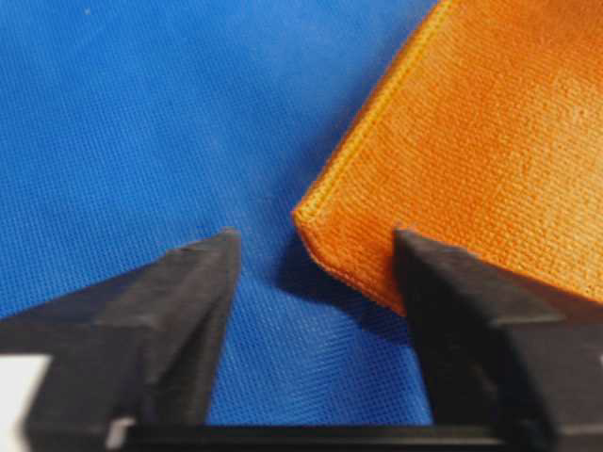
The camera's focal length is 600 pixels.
### Estimate depth: the point at x=349, y=386.
around 165 mm

### Estimate how far from the lens the point at x=175, y=214 is.
around 179 mm

### Estimate the distance from the camera to the point at x=382, y=110.
around 186 mm

### In this picture, how far from the camera is the point at x=377, y=143?
around 182 mm

### Depth reading at the point at x=93, y=106?
around 190 mm

### How far into the scene is the point at x=556, y=139, counting from the camera?
around 185 mm

